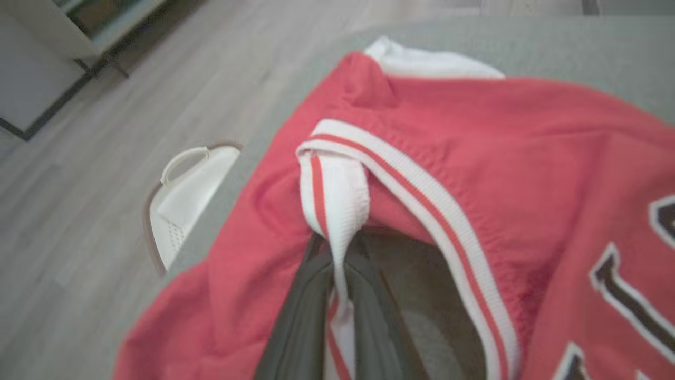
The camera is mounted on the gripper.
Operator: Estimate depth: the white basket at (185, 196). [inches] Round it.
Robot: 22 inches.
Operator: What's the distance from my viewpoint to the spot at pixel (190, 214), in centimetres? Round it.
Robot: 56 centimetres.
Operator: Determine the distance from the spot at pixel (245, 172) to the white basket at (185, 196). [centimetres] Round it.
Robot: 45 centimetres.
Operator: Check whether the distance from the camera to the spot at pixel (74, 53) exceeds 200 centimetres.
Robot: No.
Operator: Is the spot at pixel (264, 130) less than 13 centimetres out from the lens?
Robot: No.
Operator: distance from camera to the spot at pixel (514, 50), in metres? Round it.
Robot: 0.19 metres.
